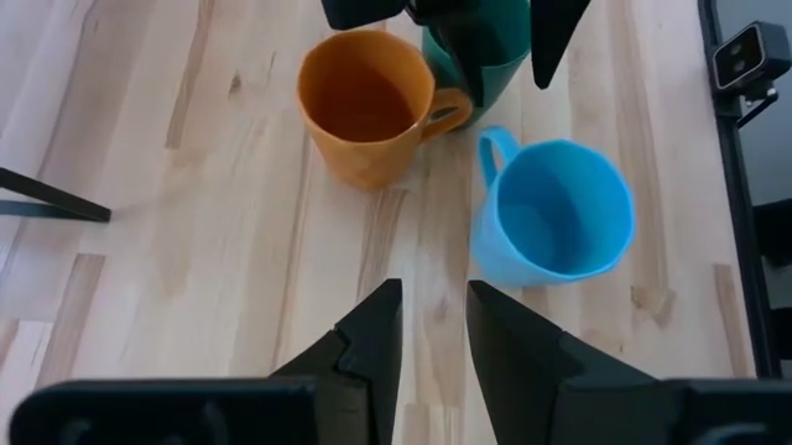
To bring the black metal leg at (64, 205) to the orange mug at (369, 98), should the robot move it toward the left or the right side of the image?
Right.
Which way do you shift the gripper sideways to widen the gap between it and the light blue mug at (553, 224)?
Left.
Which way — left or right — should the gripper slide to avoid the green cup at (499, 38)?
Left.
To widen the gap from the green cup at (499, 38), which vertical direction should the gripper move in the picture?
Down.
